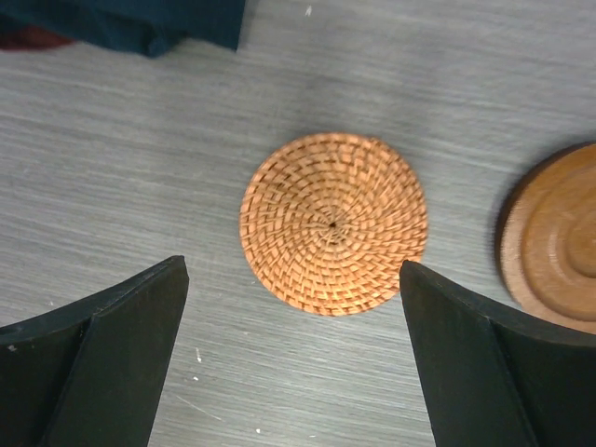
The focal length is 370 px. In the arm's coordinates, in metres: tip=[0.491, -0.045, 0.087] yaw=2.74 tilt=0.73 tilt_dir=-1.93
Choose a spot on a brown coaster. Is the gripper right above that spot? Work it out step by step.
Brown coaster: at (333, 209)
Where the gripper would land: (297, 238)
Error right in the image: about 0.020 m
Error up in the image: about 0.017 m
Image right, in the arm's axes = (cos(yaw), sin(yaw)) = (cos(2.74), sin(2.74)) = (-0.920, 0.391)
Image up, in the arm's axes = (-sin(yaw), cos(yaw)) = (-0.391, -0.920)
Move = error right * image right + error up * image up = 0.020 * (-0.920, 0.391) + 0.017 * (-0.391, -0.920) = (-0.025, -0.008) m
Target = tip + move = (0.491, -0.045) + (-0.025, -0.008) = (0.466, -0.053) m
Distance to move = sqrt((-0.025)^2 + (-0.008)^2) = 0.026 m
Lined up (within 0.02 m)? 0.026 >= 0.02, so no
